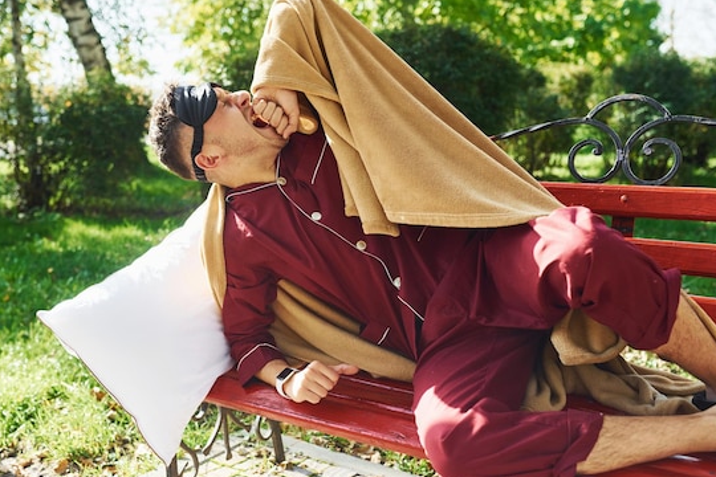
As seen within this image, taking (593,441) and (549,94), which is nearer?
(593,441)

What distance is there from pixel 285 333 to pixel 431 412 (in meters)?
0.87

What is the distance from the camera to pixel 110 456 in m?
3.53

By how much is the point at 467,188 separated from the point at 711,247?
0.92 metres

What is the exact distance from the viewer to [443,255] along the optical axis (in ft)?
8.27

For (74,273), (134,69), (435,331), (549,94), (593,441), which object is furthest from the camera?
(134,69)

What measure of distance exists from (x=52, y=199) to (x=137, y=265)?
22.8 ft

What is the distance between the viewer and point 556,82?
11.0 meters

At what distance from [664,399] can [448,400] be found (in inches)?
24.5

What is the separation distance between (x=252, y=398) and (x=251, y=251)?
1.66ft

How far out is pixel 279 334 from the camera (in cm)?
281

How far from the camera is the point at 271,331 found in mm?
2824

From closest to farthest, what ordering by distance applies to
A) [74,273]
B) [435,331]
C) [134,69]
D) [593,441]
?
[593,441] → [435,331] → [74,273] → [134,69]

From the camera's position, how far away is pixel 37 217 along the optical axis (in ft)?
29.6

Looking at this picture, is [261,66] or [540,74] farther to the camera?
[540,74]

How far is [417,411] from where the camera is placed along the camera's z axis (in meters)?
2.19

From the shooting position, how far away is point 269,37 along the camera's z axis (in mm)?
2542

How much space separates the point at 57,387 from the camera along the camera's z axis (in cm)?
414

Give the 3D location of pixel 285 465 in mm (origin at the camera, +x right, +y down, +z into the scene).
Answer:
(-316, 994, 3397)

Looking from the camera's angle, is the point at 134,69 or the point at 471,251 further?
the point at 134,69

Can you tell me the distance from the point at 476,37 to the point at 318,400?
21.8ft

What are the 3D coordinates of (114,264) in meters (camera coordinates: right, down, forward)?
(-2.10, 0.22, 6.67)

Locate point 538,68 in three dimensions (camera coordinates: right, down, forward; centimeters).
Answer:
(252, -237, 1093)
